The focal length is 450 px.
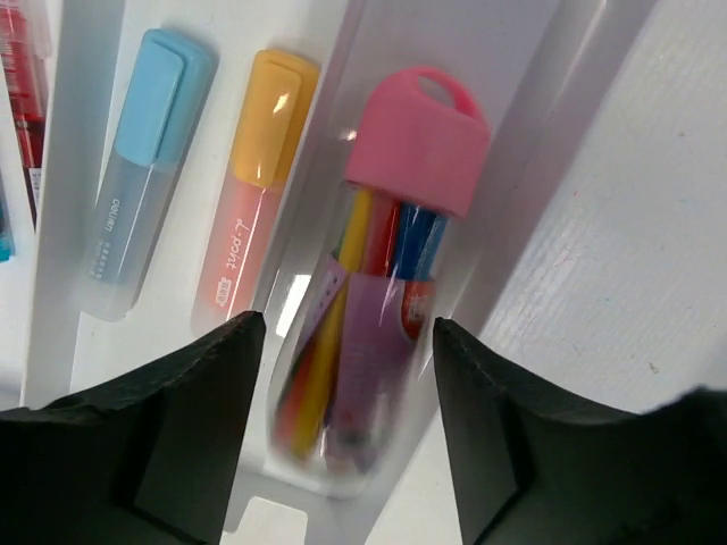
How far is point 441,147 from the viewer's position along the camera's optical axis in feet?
0.425

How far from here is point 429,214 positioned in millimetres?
135

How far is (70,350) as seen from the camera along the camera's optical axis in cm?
21.0

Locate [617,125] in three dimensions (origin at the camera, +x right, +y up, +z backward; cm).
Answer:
(9.4, 5.6, -16.3)

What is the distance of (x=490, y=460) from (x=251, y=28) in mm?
157

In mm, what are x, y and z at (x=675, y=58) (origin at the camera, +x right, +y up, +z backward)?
(109, 76, -154)

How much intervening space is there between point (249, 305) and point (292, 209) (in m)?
0.046

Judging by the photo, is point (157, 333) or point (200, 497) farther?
point (157, 333)

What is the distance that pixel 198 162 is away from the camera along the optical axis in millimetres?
176

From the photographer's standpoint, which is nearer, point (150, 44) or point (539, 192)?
point (150, 44)

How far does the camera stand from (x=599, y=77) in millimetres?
158

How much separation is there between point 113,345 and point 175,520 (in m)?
0.147

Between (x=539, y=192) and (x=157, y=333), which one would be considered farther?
(x=157, y=333)

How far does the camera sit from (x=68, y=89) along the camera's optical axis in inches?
6.24

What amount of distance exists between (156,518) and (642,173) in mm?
188

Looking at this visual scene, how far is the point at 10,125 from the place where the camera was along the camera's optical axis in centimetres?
17.4

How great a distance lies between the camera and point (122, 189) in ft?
0.565
